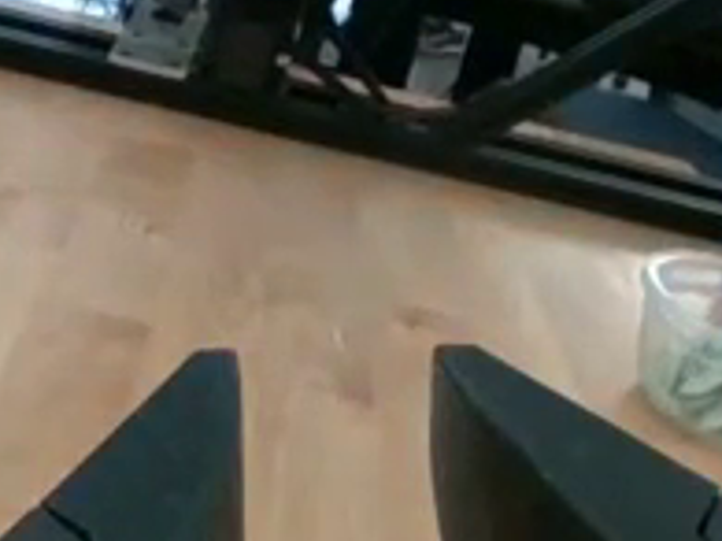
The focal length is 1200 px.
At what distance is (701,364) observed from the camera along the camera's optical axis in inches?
20.39

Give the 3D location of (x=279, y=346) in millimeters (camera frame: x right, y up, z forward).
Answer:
(-35, -31, 502)

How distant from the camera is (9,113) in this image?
0.658m

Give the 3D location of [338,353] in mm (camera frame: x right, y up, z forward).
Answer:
(-11, -34, 510)

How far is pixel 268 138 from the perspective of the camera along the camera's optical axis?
73.5 centimetres

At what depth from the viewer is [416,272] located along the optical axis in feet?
2.005

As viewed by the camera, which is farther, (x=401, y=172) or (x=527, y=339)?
(x=401, y=172)

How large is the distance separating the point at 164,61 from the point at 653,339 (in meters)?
0.366

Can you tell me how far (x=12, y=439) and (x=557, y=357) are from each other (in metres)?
0.270

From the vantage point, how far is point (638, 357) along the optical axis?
55.8 centimetres

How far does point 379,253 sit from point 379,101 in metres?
0.172

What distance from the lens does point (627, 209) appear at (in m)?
0.786

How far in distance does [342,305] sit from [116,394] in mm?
148

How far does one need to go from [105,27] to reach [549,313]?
368 millimetres

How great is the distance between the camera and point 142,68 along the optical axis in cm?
74.1

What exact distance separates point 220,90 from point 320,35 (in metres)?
0.075

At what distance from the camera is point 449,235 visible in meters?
0.672

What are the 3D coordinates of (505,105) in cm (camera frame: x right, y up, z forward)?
(8.8, 10.4, 76.1)

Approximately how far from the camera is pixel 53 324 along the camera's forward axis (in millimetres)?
465
